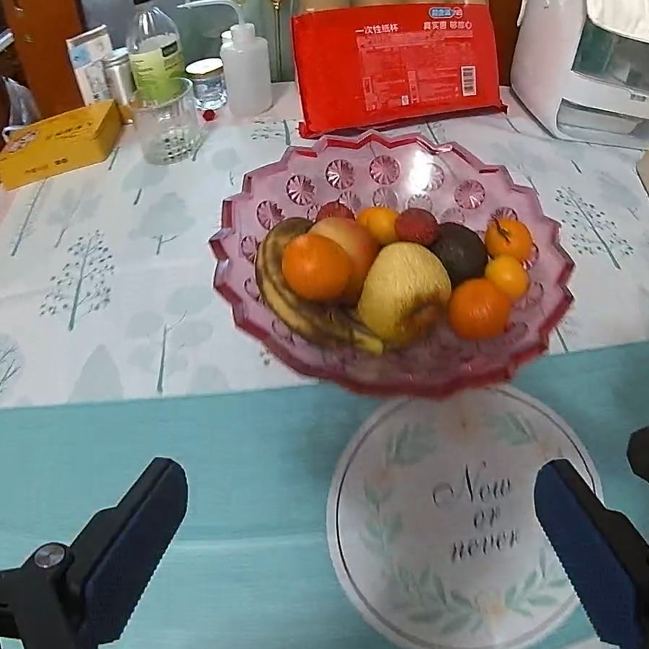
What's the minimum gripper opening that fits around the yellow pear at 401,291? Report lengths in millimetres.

69 millimetres

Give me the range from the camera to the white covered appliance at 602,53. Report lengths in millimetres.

411 millimetres

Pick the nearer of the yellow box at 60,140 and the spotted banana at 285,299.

the spotted banana

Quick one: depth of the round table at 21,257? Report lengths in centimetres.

39.4 centimetres

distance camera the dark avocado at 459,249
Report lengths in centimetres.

33.2 centimetres

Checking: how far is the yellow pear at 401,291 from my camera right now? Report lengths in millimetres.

291 millimetres

